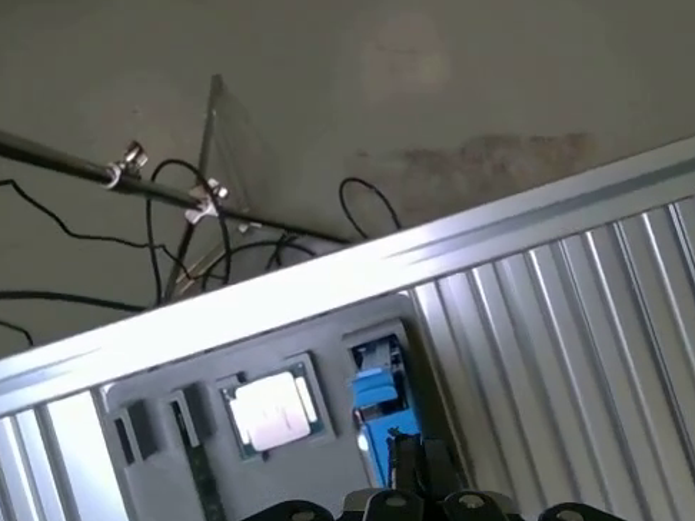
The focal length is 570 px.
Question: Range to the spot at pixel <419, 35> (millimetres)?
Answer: Around 1230 millimetres.

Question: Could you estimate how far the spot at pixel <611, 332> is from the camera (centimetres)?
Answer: Around 36.3 centimetres.

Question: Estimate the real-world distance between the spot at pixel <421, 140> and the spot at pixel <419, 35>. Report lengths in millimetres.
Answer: Around 240 millimetres.

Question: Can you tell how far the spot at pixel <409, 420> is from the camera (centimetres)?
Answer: Around 21.1 centimetres.

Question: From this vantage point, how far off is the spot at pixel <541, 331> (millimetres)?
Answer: Around 365 millimetres.

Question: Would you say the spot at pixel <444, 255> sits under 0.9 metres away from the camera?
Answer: Yes.

